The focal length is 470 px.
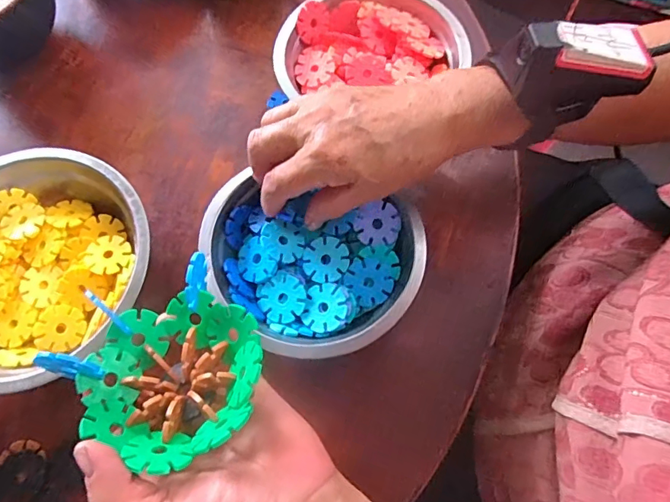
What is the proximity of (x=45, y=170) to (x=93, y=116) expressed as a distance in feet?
0.290

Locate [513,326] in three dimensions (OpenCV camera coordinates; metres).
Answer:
(0.136, 0.058, 0.369)

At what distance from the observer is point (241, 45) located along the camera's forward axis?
42.4cm

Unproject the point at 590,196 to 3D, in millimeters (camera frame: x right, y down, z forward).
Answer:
(212, -45, 406)

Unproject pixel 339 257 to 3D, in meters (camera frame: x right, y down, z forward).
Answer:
(0.003, 0.005, 0.320)

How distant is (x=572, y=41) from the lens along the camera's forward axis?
23.3cm

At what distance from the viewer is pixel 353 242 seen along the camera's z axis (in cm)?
32.5

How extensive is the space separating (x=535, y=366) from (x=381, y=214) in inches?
5.75

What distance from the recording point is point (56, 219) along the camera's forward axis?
33.7 centimetres

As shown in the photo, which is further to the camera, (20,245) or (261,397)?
(20,245)

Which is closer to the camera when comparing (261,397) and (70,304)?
(261,397)

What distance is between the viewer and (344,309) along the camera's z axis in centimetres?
30.6

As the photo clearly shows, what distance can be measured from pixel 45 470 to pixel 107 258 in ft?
0.471

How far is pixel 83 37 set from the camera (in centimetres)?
43.4

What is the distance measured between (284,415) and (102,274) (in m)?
0.174

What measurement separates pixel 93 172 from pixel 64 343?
121 millimetres

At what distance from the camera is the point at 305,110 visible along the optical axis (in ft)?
0.922

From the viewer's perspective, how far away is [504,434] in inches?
13.04

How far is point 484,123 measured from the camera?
27.6 centimetres

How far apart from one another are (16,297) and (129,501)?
0.685 feet

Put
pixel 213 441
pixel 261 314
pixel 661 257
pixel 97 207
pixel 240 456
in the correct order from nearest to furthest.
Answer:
pixel 213 441 → pixel 240 456 → pixel 661 257 → pixel 261 314 → pixel 97 207

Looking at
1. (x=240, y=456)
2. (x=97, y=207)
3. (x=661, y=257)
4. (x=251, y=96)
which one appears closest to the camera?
(x=240, y=456)

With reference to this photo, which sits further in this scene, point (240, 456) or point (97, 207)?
point (97, 207)
